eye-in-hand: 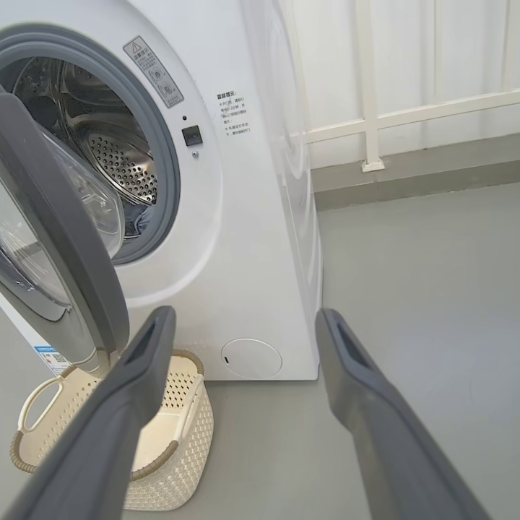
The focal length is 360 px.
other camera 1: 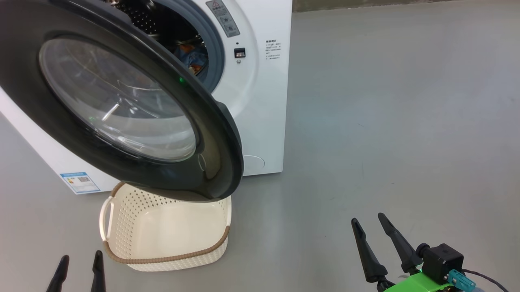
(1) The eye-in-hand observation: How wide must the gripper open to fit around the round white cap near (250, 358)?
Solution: Close to 96 mm.
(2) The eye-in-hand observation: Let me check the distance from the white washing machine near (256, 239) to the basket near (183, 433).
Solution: That's roughly 263 mm.
